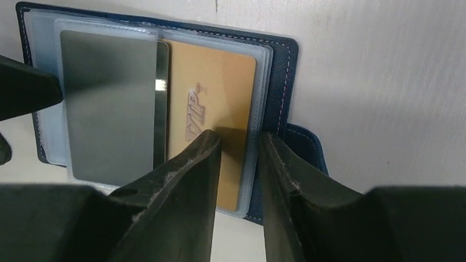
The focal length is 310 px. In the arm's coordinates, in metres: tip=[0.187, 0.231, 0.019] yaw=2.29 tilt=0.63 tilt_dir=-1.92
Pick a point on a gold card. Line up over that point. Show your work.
Gold card: at (215, 87)
Spot straight below the gripper: (240, 137)
Offset right in the picture ≈ -0.012 m
Offset up in the picture ≈ 0.024 m
Picture right, in the arm's axes = (cos(yaw), sin(yaw)) = (cos(2.29), sin(2.29)) = (-0.659, 0.752)
Picture up, in the arm's axes = (-sin(yaw), cos(yaw)) = (-0.752, -0.659)
Move = offset right × picture right + offset up × picture up = -0.012 × (-0.659, 0.752) + 0.024 × (-0.752, -0.659) = (-0.010, -0.025) m
Goal = tip + move = (0.187, 0.231) + (-0.010, -0.025) = (0.177, 0.206) m
Distance to move = √((-0.010)² + (-0.025)²) = 0.027 m
Lined up before moving (within 0.02 m)? 0.027 ≥ 0.02, so no
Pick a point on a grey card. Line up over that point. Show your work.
Grey card: at (111, 103)
Spot straight below the gripper: (240, 137)
Offset right in the picture ≈ -0.070 m
Offset up in the picture ≈ 0.011 m
Picture right, in the arm's axes = (cos(yaw), sin(yaw)) = (cos(2.29), sin(2.29)) = (-0.659, 0.752)
Picture up, in the arm's axes = (-sin(yaw), cos(yaw)) = (-0.752, -0.659)
Move = offset right × picture right + offset up × picture up = -0.070 × (-0.659, 0.752) + 0.011 × (-0.752, -0.659) = (0.038, -0.060) m
Goal = tip + move = (0.187, 0.231) + (0.038, -0.060) = (0.225, 0.171) m
Distance to move = √(0.038² + (-0.060)²) = 0.071 m
Lined up before moving (within 0.02 m)? 0.071 ≥ 0.02, so no
